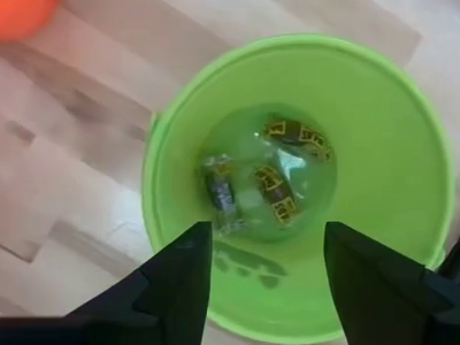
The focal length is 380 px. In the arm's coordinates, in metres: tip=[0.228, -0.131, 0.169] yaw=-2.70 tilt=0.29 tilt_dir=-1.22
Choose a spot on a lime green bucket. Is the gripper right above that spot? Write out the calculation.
Lime green bucket: pixel (314, 73)
Spot straight below the gripper: (250, 189)
Offset right in the picture ~ 0.029 m
Offset up in the picture ~ 0.068 m
Picture right, in the arm's axes = (cos(yaw), sin(yaw)) = (cos(-2.70), sin(-2.70)) = (-0.904, -0.427)
Picture up, in the arm's axes = (-sin(yaw), cos(yaw)) = (0.427, -0.904)
Move = offset right * picture right + offset up * picture up = 0.029 * (-0.904, -0.427) + 0.068 * (0.427, -0.904) = (0.003, -0.074) m
Target = tip + move = (0.228, -0.131) + (0.003, -0.074) = (0.231, -0.205) m
Length of the move = sqrt(0.003**2 + (-0.074)**2) = 0.074 m
Lined up (within 0.02 m)? 0.074 >= 0.02, so no
